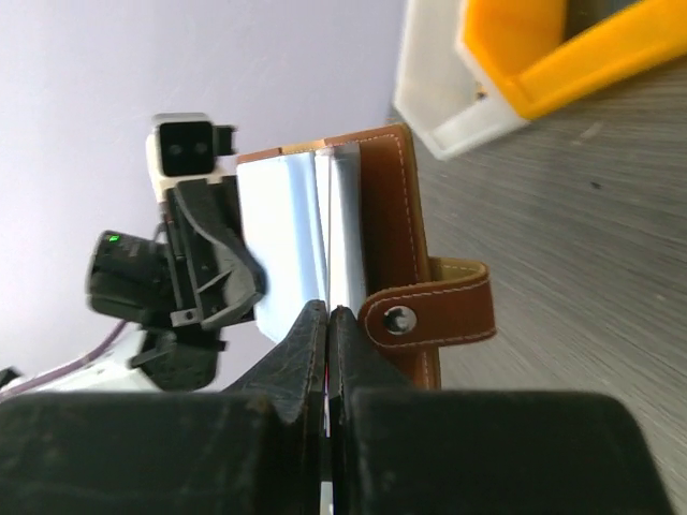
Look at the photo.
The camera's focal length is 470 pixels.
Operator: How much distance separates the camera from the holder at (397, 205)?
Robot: It's roughly 16 cm from the lens.
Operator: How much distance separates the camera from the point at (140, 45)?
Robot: It's roughly 65 cm from the lens.
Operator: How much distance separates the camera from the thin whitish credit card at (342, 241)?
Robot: It's roughly 16 cm from the lens.
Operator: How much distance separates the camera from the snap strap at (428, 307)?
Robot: It's roughly 13 cm from the lens.
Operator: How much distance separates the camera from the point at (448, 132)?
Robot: It's roughly 38 cm from the lens.
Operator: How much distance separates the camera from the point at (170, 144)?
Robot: It's roughly 33 cm from the lens.
